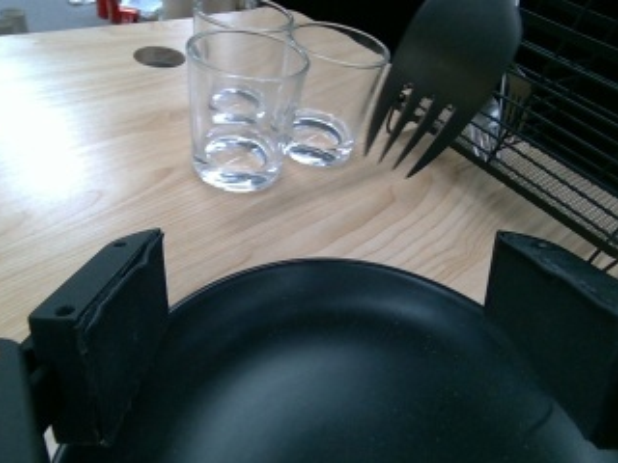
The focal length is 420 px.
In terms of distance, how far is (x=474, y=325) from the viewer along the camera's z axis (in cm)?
20.2

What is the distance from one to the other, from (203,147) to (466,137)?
201 millimetres

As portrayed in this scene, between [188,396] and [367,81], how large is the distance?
225 mm

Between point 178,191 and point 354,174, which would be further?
point 354,174

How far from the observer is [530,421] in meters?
0.183

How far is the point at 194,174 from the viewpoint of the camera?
290 millimetres

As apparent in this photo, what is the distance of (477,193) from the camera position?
34.8 centimetres

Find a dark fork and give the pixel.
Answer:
(449, 58)

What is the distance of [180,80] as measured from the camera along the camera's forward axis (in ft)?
1.254

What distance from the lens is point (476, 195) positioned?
34.6 cm

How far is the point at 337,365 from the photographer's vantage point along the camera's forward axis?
0.630 ft

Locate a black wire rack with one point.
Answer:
[597, 126]

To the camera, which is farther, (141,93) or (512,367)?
(141,93)

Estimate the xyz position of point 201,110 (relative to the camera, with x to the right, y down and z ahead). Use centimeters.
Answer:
(-6.4, -7.2, 24.7)

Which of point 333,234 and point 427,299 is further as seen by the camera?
point 333,234

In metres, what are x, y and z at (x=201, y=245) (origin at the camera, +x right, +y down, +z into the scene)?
(-0.063, 0.009, 0.245)

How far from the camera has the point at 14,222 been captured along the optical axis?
22.7 cm

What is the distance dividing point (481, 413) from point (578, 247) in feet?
0.659

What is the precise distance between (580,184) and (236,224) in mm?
292
